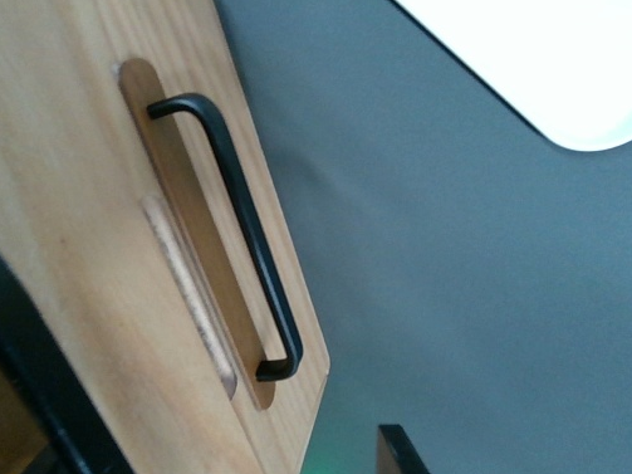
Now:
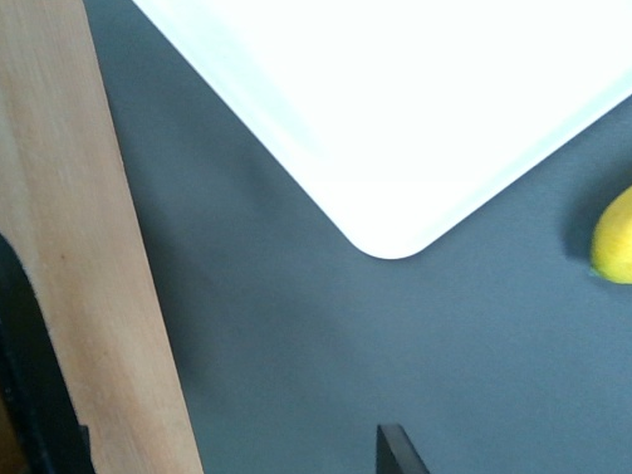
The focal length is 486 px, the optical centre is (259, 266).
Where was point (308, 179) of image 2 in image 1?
[489, 69]
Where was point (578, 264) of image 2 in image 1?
out of view
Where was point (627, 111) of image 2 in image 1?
out of view
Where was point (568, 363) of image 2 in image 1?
out of view
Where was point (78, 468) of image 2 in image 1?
on the gripper
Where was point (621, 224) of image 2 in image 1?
out of view
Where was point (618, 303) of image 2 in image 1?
out of view
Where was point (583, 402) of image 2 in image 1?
out of view
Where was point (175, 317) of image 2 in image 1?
[319, 254]
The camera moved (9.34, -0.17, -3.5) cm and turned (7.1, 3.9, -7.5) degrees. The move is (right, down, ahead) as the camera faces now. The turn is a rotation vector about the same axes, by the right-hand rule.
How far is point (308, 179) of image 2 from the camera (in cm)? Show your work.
In image 1: (489, 69)
Lens distortion: small
With the camera's turn undone = (489, 69) rotated by (-7.1, -3.9, 7.5) degrees = (460, 168)
Disparity in x = 460 - 308 = 152 px
Pixels from centre = 460 - 259 = 201 px
Depth = (focal length × move right - pixels from centre × move ahead) / disparity = (486 × 9.34 - 201 × (-3.5)) / 152 = (4539.24 - (-703.5)) / 152 = 5242.74 / 152 = 34.5 cm
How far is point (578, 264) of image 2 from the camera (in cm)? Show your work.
In image 1: out of view, so can't triangulate
Depth by eye ≈ 30.8 cm
